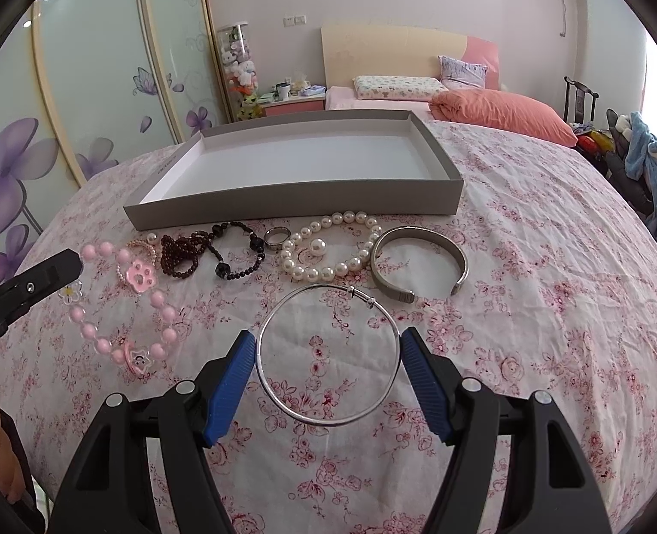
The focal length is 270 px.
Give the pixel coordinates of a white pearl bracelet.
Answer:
(330, 248)

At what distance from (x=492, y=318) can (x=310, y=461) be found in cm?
12.9

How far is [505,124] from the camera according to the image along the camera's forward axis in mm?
810

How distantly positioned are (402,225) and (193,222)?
18.3cm

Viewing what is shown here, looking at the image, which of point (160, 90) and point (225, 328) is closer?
point (225, 328)

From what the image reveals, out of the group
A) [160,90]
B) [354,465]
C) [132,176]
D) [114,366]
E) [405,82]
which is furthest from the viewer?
[405,82]

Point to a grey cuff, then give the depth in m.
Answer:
[419,262], 0.172 m

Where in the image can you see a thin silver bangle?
[287,408]

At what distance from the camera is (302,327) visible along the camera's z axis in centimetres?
14.8

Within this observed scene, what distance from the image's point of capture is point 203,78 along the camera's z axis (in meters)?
1.43

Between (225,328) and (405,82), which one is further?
(405,82)

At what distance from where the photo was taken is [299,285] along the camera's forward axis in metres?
0.17

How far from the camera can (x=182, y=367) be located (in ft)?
0.44

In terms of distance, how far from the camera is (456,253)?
169mm

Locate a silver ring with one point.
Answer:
(277, 237)

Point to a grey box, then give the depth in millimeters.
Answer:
[287,202], 201 millimeters

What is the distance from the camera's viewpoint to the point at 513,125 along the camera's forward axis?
2.628 ft

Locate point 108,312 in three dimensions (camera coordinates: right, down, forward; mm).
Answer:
(-186, 39, 164)

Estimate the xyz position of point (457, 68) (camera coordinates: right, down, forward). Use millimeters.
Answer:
(983, -1513, 1411)

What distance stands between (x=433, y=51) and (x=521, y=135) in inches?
72.66

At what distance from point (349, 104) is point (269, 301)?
5.271ft

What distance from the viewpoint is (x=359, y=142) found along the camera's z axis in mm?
306
